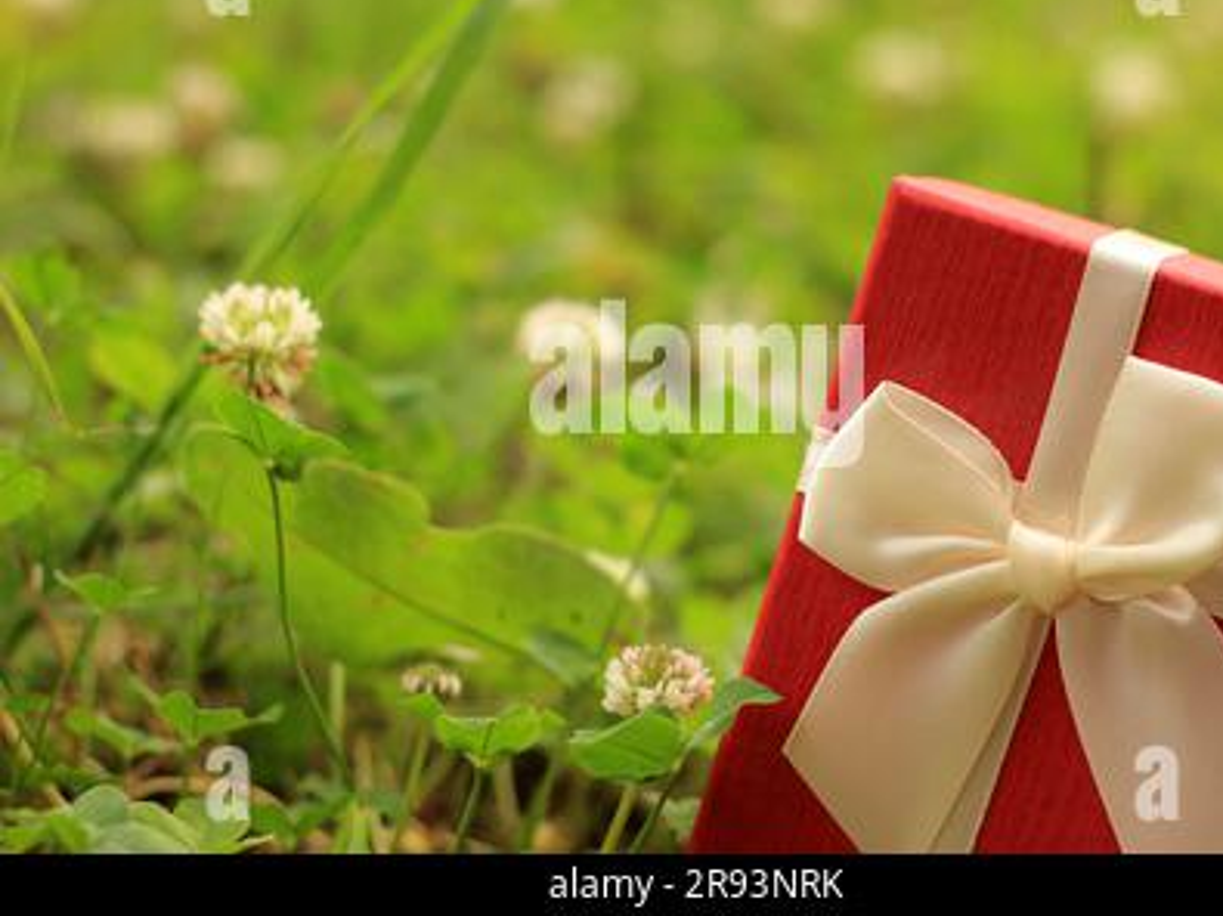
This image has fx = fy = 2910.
What depth does the camera see the ribbon bow seen at <1020, 586> at?
17.2 inches
Kindly provide the distance between the white clover flower seen at <261, 338> and the ribbon bow seen at <1020, 586>.
5.0 inches
How much distance separates the camera from the white clover flower seen at <261, 338>?
18.3 inches
What depth would a depth sensor at the camera report for the spot at pixel <868, 524>?
17.7 inches
closer one? the spot at pixel <1193, 379> / the spot at pixel <379, 660>
the spot at pixel <1193, 379>
What's the camera depth reading for the clover stem seen at <289, 632>?
18.0 inches
Judge whether the ribbon tail seen at <911, 707> lies more than 7 inches away from the camera.
yes
Report the depth value at the spot at pixel <218, 682>.
20.8 inches
